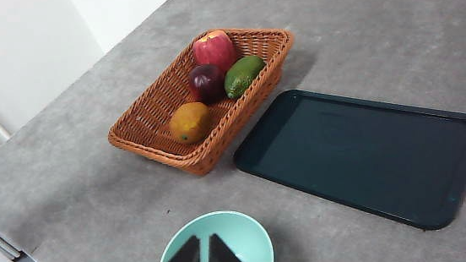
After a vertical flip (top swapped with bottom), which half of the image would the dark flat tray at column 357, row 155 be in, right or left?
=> right
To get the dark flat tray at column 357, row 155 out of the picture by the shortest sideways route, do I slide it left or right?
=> right
